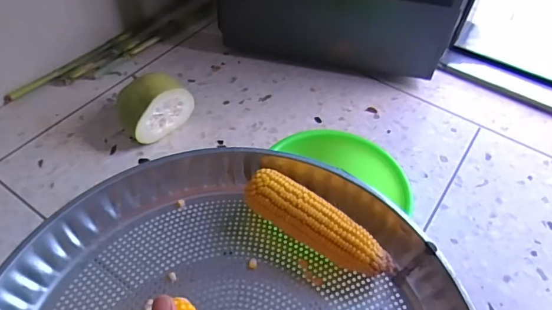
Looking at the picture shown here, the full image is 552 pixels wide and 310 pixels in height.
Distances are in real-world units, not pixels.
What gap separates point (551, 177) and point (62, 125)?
1.312 m

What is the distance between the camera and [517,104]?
1.280 m

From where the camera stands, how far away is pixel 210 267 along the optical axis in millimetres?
502

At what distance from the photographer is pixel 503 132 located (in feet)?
3.933

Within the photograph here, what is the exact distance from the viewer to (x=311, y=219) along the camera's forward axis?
489 millimetres

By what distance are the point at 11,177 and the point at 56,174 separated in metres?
0.100

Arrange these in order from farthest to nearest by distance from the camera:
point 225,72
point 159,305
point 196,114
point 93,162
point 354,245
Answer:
1. point 225,72
2. point 196,114
3. point 93,162
4. point 354,245
5. point 159,305

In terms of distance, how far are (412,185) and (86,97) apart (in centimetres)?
92.7

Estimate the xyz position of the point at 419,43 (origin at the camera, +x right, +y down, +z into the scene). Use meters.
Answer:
(0.412, -0.320, 1.191)

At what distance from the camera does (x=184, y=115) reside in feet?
3.623

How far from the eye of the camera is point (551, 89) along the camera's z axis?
1291 mm

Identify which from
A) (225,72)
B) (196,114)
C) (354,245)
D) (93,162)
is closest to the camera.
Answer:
(354,245)

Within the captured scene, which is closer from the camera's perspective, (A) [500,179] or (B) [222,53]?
(A) [500,179]

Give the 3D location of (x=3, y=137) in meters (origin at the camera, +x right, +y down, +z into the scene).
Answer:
(-0.707, -0.047, 1.073)

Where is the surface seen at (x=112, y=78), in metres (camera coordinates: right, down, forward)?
(-0.486, -0.229, 1.232)

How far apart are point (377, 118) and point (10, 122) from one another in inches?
39.64

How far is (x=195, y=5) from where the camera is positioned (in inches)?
58.36

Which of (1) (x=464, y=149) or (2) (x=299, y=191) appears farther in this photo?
(1) (x=464, y=149)

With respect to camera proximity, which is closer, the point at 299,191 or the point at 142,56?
the point at 299,191

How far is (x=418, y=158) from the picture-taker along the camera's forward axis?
1104 mm

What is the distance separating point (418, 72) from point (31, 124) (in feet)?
3.651

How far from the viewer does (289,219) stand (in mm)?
499

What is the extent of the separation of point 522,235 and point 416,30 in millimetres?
603
